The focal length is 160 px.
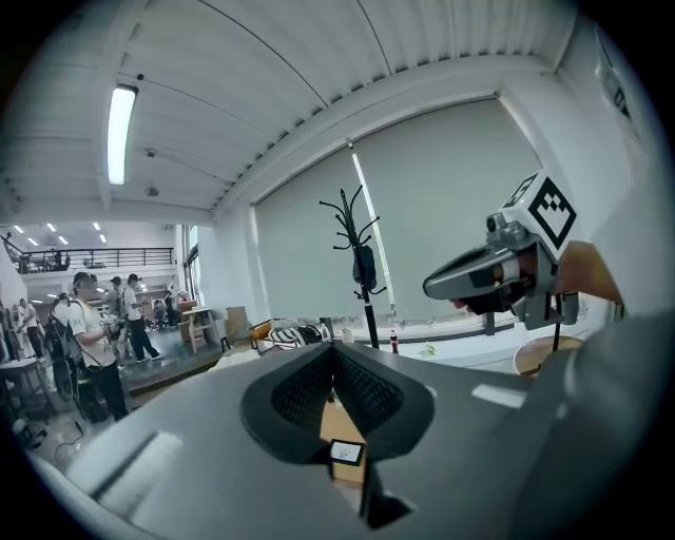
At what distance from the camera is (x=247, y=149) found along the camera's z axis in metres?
1.59

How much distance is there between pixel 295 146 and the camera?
158.7cm

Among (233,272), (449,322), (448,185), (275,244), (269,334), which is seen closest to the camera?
(448,185)

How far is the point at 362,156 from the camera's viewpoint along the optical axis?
4.919ft

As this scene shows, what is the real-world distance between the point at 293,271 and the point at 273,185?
1.25 meters

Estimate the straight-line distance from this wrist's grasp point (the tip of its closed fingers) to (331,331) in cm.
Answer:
194.8

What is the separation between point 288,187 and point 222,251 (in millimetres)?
1827

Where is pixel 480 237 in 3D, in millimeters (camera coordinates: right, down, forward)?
(1214, -250, 1056)

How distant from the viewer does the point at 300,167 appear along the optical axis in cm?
177.3

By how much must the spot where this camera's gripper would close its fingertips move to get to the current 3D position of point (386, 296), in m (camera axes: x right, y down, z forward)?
(0.478, 0.228, 1.359)

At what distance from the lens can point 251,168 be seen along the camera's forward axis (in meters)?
1.93

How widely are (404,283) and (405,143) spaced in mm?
1384

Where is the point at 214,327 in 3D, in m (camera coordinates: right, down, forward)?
(-2.343, 1.165, 2.548)

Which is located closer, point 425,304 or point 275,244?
point 425,304

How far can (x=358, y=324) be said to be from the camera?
1.83 m

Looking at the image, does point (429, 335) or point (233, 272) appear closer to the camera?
point (429, 335)

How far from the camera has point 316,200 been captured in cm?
177.5

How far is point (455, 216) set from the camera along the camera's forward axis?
3.769 ft

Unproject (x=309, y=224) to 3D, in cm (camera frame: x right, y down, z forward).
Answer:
(-31.0, -51.7, 184.2)

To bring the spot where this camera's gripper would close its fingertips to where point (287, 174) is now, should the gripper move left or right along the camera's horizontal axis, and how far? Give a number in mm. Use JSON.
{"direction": "left", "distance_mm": 631}

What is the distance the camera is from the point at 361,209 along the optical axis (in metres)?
1.54

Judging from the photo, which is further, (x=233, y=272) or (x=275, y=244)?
(x=233, y=272)

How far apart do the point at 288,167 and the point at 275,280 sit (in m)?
1.53

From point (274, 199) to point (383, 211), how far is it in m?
1.57

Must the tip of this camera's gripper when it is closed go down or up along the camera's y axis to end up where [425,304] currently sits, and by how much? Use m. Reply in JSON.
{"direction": "down", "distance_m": 0.278}

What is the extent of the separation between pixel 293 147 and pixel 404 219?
1.52 metres

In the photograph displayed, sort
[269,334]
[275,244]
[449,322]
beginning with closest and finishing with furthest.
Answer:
[449,322] < [269,334] < [275,244]
